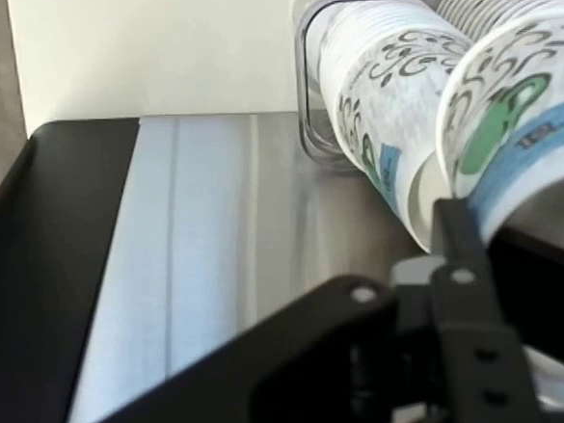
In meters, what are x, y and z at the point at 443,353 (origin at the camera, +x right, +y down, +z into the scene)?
(0.022, 0.020, 0.098)

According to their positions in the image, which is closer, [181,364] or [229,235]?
[181,364]

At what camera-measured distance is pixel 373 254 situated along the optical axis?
15.44 inches

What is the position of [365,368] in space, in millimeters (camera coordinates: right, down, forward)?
(14, 27, 121)

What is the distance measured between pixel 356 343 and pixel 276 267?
0.823 ft

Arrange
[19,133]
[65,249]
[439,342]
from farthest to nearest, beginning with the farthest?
[19,133]
[65,249]
[439,342]

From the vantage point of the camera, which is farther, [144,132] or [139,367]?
[144,132]

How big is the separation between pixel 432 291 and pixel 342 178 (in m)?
0.335

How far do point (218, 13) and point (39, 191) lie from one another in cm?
17.6

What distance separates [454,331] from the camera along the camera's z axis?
102mm

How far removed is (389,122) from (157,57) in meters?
0.258

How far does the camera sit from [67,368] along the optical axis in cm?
28.3

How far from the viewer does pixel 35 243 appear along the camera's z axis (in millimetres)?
367

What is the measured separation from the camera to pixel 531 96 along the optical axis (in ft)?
0.577

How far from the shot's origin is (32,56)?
1.642 feet

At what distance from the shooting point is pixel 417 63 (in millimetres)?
313

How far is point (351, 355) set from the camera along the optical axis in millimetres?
116

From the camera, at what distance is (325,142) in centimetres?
42.2

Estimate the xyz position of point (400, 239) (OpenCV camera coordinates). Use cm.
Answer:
(6.9, 1.6, 40.9)

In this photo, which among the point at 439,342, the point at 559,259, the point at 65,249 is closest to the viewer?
the point at 439,342

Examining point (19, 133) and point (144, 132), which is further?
point (19, 133)

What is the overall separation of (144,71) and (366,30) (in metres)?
0.205

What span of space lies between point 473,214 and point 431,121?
124 mm
